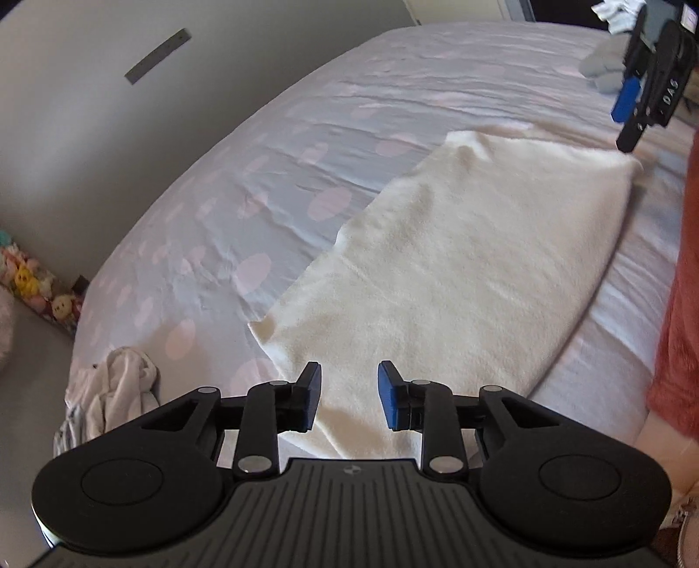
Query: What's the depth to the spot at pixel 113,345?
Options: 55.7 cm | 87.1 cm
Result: 55.7 cm
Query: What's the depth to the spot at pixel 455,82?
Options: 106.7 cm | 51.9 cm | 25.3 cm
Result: 51.9 cm
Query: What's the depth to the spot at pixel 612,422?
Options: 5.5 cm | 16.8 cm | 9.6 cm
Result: 16.8 cm
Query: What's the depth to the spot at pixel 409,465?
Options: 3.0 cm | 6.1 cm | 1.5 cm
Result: 6.1 cm
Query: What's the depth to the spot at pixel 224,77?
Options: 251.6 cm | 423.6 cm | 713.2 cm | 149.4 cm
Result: 149.4 cm
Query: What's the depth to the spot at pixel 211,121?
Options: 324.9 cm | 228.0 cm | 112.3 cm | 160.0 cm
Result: 160.0 cm
